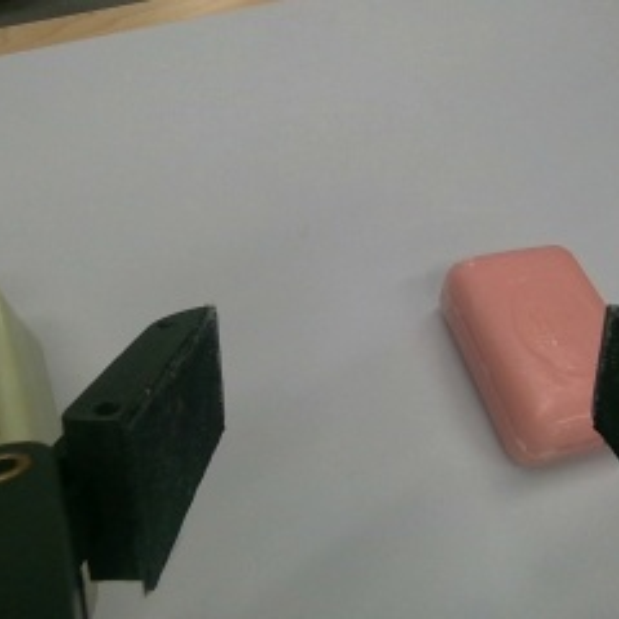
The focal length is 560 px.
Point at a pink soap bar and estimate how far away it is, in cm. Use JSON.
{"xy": [522, 305], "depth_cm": 19.9}
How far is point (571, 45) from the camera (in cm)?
37.5
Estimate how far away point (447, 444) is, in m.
0.195
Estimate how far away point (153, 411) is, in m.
0.072
